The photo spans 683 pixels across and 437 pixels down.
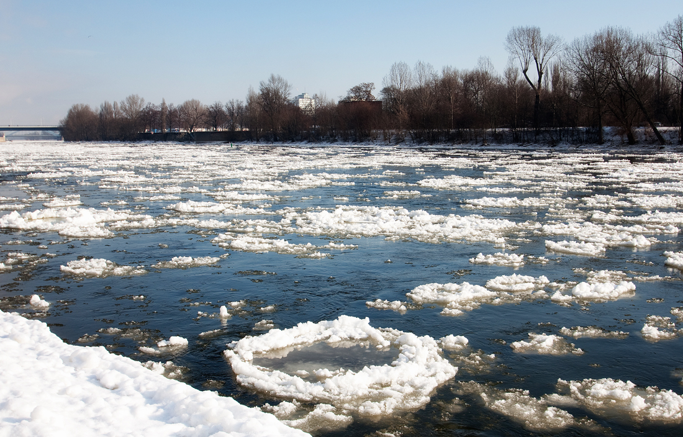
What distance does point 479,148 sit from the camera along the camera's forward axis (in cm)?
5322

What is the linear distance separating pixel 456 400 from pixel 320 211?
9.96 m

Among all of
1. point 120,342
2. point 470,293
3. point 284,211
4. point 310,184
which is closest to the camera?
point 120,342

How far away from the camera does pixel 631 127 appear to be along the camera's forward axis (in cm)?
4398

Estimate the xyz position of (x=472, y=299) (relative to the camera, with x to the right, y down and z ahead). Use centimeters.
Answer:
(178, 110, 718)

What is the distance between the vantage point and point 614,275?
816cm

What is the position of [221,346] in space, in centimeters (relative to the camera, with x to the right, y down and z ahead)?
(-132, 140, 570)

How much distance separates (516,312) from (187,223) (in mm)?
8603

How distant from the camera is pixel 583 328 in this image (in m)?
6.19

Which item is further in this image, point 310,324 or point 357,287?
point 357,287

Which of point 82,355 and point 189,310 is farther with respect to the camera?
point 189,310

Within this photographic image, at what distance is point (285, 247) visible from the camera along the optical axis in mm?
10129

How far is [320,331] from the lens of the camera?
6.02 meters

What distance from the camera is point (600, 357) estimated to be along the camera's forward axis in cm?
544

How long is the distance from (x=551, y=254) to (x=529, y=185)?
1119 centimetres

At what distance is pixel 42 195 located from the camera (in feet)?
58.9

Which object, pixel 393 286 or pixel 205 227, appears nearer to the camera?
pixel 393 286

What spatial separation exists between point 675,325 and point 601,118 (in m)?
44.5

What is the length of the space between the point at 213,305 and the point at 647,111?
151ft

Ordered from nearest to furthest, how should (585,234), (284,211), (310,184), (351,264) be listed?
1. (351,264)
2. (585,234)
3. (284,211)
4. (310,184)

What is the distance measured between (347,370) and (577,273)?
4.92m

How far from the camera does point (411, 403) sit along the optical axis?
4.56 metres

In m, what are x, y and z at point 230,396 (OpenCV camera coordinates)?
(-0.99, 1.58, 4.63)
